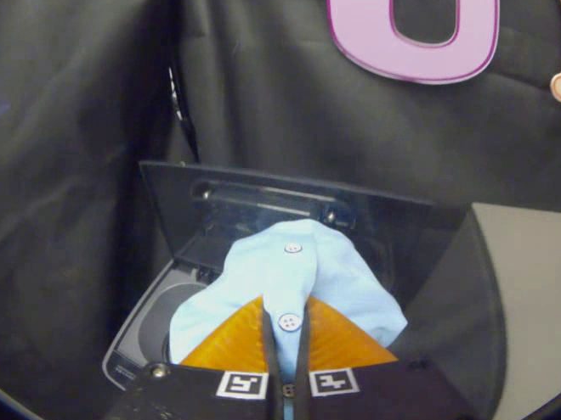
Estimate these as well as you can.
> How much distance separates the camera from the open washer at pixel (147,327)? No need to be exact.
Close to 0.37 m.
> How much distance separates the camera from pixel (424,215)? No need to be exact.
Close to 0.25 m.
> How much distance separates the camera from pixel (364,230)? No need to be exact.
Close to 0.28 m.
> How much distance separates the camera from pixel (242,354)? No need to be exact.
Close to 0.09 m.
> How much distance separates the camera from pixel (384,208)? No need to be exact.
Close to 0.26 m.
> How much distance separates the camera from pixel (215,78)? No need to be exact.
Close to 0.40 m.
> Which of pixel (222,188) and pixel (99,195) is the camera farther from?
Pixel (99,195) is the farther one.
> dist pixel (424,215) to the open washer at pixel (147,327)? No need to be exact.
roughly 0.43 m
